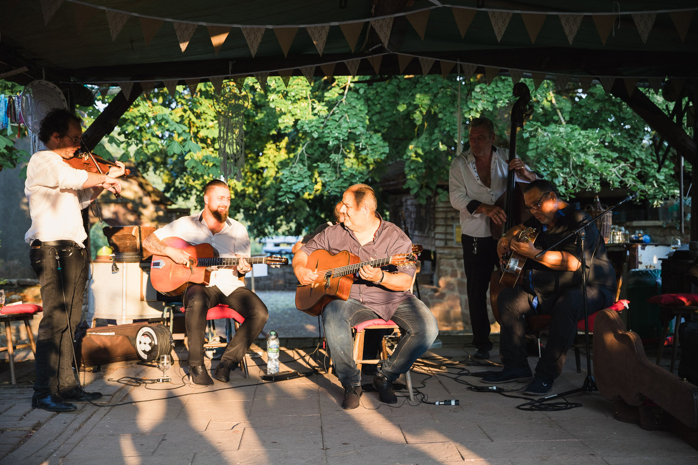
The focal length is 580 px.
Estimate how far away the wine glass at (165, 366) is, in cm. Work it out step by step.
Endpoints: (165, 354), (164, 382)
Actual size ≈ 22.2 cm
Apparent size = sqrt((165 - 164)^2 + (382 - 354)^2) = 28 px
Distance = focal length * actual size / apparent size = 580 * 22.2 / 28 = 459.9 cm
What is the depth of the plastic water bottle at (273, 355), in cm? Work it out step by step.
Endpoints: (272, 330), (273, 374)
Actual size ≈ 33.8 cm
Apparent size = sqrt((273 - 272)^2 + (374 - 330)^2) = 44 px
Distance = focal length * actual size / apparent size = 580 * 33.8 / 44 = 445.5 cm
